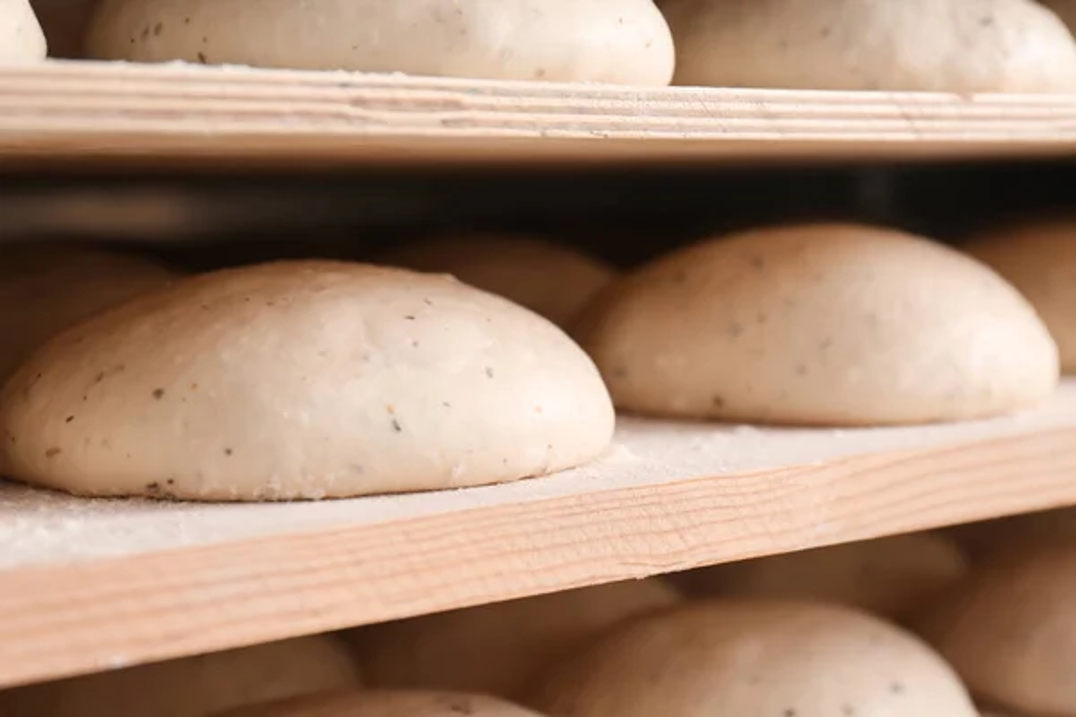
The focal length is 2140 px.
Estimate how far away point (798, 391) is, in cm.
83.0
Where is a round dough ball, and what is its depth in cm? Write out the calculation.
Location: (820, 332)
Opposite edges: (576, 328), (1053, 343)
Size in the image = sqrt((1053 - 576)**2 + (343 - 328)**2) = 477 px
Actual size ~ 19.0 cm
Distance from the camera = focal length * actual size / size in the image = 2140 * 19.0 / 477 = 85.2 cm
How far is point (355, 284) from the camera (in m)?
0.753
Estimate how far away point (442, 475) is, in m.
0.714
